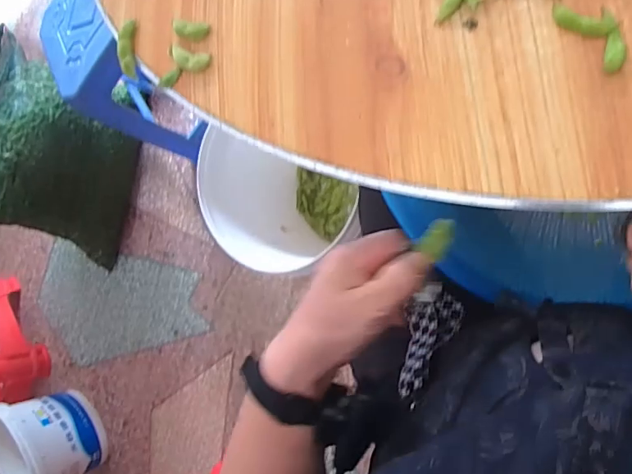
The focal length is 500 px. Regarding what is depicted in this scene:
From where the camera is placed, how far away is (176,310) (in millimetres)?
1339

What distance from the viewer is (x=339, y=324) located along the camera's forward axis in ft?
1.031

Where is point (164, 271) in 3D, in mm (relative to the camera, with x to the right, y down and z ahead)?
(-431, 100, 1362)

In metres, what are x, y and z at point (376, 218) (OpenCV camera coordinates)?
(0.070, -0.021, 0.570)

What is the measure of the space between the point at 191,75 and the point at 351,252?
0.177 meters

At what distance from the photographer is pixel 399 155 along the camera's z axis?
29.7cm

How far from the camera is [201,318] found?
1305 millimetres

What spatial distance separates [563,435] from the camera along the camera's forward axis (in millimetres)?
207

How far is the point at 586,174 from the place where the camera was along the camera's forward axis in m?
0.251

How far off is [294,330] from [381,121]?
0.476ft

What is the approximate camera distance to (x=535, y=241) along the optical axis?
20.08 inches

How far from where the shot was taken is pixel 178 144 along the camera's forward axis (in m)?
1.096

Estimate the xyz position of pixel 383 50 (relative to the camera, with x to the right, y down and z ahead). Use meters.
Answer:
(0.038, -0.116, 0.299)

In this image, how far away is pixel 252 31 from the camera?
0.337 meters
